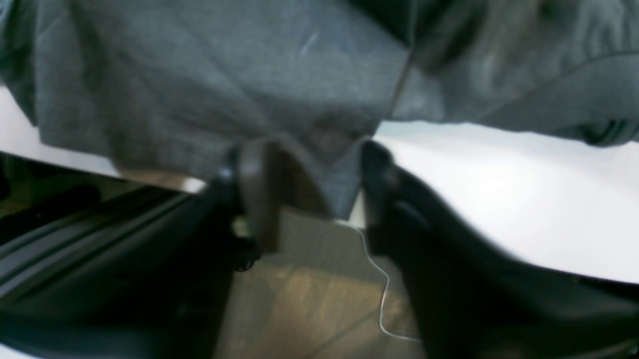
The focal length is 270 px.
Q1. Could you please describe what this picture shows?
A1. Two blurry, dark gripper fingers are at the edge of a piece of dark grey fabric spread over a white surface, with a brown floor below.

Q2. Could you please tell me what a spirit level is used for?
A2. A spirit level is used to check whether a surface is perfectly horizontal or vertical.

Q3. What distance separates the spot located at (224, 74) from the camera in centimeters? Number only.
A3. 9.4

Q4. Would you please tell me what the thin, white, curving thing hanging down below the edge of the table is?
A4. A loose thread or thin cord.

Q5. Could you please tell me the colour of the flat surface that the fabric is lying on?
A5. The flat surface is white.

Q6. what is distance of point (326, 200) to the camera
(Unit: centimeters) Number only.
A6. 10.0

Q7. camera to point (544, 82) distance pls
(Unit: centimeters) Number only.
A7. 9.0

